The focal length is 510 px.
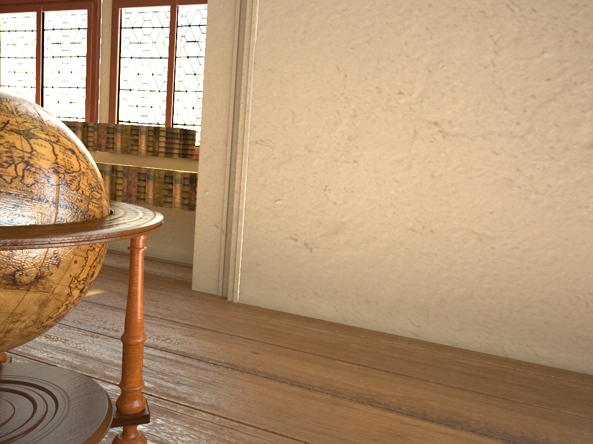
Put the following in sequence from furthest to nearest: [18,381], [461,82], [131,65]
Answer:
1. [131,65]
2. [461,82]
3. [18,381]

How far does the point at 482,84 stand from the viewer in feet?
11.3

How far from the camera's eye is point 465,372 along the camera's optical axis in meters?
3.20

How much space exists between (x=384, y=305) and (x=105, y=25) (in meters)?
4.51

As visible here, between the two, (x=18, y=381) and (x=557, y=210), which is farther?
(x=557, y=210)

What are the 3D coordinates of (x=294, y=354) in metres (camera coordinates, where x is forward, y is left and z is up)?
(3.27, 0.01, -0.78)

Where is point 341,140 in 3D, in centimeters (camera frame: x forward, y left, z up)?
(384, -34, 69)

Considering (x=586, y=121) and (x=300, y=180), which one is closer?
(x=586, y=121)

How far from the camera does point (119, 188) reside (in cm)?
514

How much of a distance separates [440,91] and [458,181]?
0.64 metres

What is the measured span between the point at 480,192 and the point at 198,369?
7.14ft

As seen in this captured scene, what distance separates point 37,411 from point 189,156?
11.6 ft

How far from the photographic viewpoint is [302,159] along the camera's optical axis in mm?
3983

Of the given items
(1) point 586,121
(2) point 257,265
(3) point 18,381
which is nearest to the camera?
(3) point 18,381

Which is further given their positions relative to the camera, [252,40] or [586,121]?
[252,40]

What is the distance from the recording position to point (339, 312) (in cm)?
398

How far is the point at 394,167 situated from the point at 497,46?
1031 millimetres

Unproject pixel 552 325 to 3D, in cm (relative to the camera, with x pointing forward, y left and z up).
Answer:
(340, -170, -62)

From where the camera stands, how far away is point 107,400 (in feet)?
6.53

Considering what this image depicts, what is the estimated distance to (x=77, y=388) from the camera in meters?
2.07

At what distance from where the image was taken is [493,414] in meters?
2.67

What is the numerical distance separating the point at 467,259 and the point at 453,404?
1.17m

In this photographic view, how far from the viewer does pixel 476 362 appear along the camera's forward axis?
11.1ft
